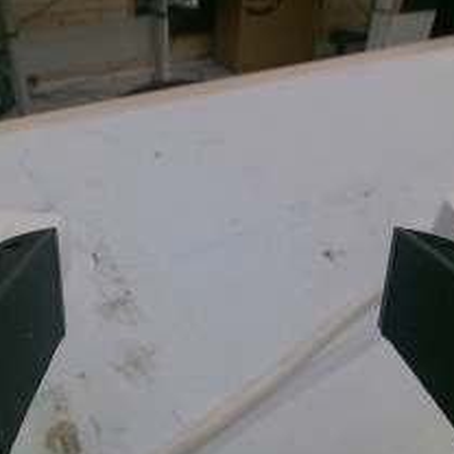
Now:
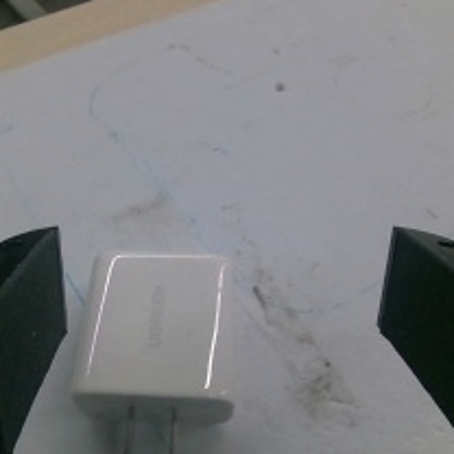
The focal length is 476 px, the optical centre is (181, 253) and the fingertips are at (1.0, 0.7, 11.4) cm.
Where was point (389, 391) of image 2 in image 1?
[165, 308]
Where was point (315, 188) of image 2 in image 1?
[158, 206]
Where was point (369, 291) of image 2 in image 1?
[175, 258]
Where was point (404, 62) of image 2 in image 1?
[251, 143]
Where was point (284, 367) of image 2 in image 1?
[97, 293]
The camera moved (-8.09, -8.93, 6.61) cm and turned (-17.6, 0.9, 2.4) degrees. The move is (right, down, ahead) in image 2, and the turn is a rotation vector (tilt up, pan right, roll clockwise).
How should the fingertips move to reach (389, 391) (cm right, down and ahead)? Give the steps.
In image 1: (165, 308)
Lens distortion: small
With the camera's turn undone = (165, 308) rotated by (17.6, -0.9, -2.4) degrees = (156, 161)
Parallax in x = 156 - 389 = -233 px
Pixels from centre = 156 - 181 = -25 px
Depth = (focal length × move right - pixels from centre × move ahead) / parallax = (476 × (-8.09) - (-25) × 6.61) / (-233) = (-3850.84 - (-165.25)) / (-233) = -3685.59 / (-233) = 15.8 cm
Right of the camera = (x - centre x) × depth / focal length = (389 - 181) × 15.8 / 476 = 6.9 cm
Down from the camera = (y - centre y) × depth / focal length = (391 - 253) × 15.8 / 476 = 4.6 cm
Offset = (right, down, depth) - fingertips = (6.9, 4.6, 15.8) - (1.0, 0.7, 11.4) = (5.9, 3.9, 4.4) cm
Would closing now pinch that exact spot? no
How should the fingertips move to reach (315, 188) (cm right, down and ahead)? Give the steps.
In image 1: (158, 206)
Lens distortion: small
With the camera's turn undone = (158, 206) rotated by (17.6, -0.9, -2.4) degrees = (143, 50)
Parallax in x = 143 - 315 = -172 px
Pixels from centre = 143 - 181 = -38 px
Depth = (focal length × move right - pixels from centre × move ahead) / parallax = (476 × (-8.09) - (-38) × 6.61) / (-172) = (-3850.84 - (-251.18)) / (-172) = -3599.66 / (-172) = 20.9 cm
Right of the camera = (x - centre x) × depth / focal length = (315 - 181) × 20.9 / 476 = 5.9 cm
Down from the camera = (y - centre y) × depth / focal length = (188 - 253) × 20.9 / 476 = -2.9 cm
Offset = (right, down, depth) - fingertips = (5.9, -2.9, 20.9) - (1.0, 0.7, 11.4) = (4.9, -3.6, 9.5) cm
Would closing now pinch that exact spot? no
